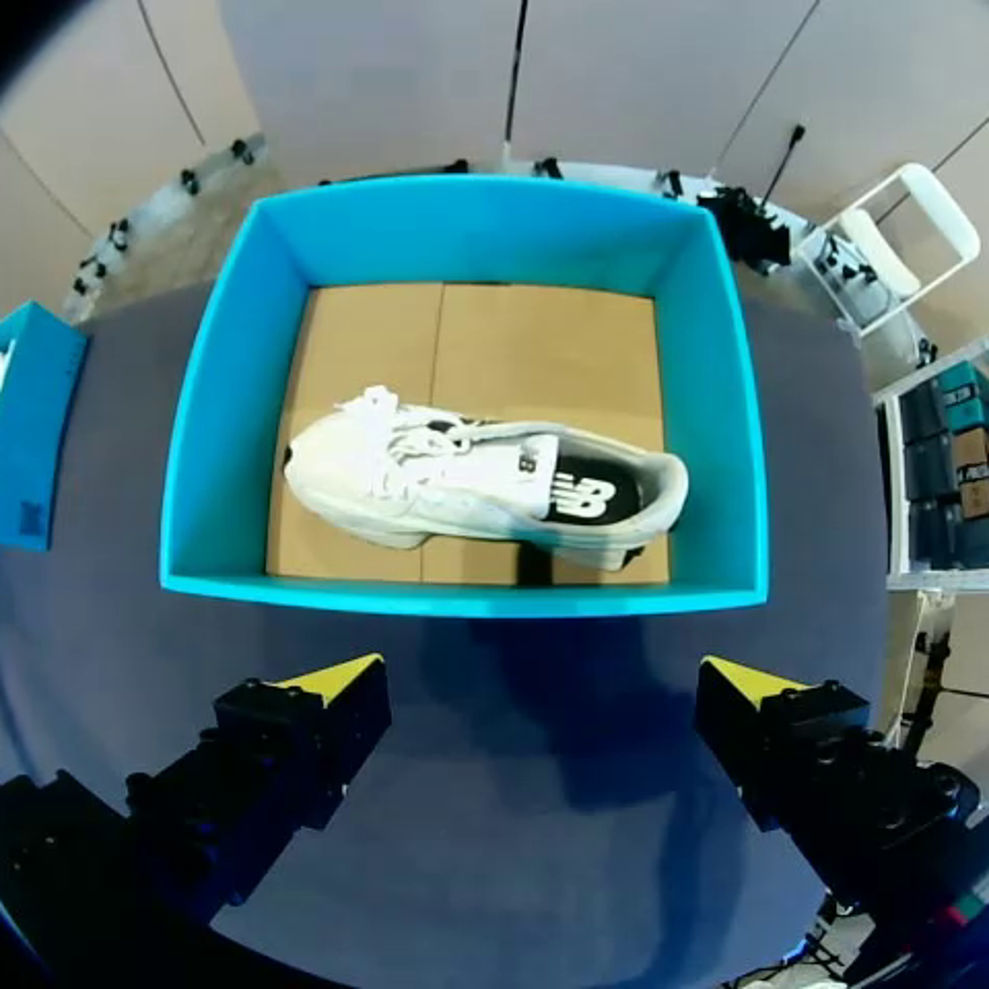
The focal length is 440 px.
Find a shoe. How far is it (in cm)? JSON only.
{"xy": [394, 472], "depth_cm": 26.4}
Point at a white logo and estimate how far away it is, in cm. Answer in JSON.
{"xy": [586, 495], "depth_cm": 32.1}
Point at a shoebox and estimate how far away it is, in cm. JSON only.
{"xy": [444, 237], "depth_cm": 31.2}
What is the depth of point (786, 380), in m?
0.42
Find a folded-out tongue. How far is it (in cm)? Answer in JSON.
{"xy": [512, 472], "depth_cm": 25.7}
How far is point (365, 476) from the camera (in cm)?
26.8
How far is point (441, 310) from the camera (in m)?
0.37
